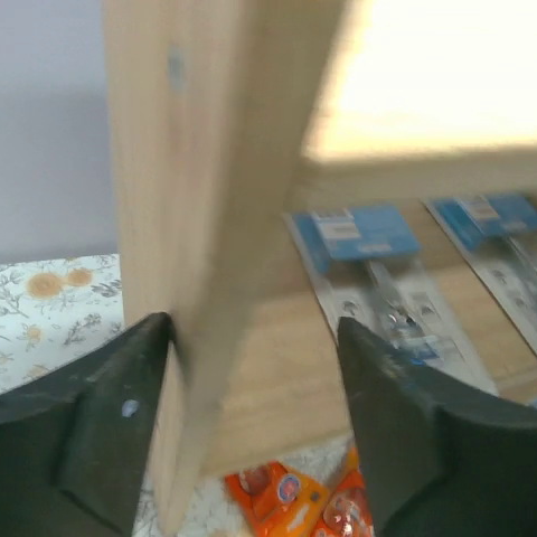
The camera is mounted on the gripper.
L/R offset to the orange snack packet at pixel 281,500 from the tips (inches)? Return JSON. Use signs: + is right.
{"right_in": 1.0}
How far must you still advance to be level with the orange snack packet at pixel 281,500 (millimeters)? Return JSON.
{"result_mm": 16}
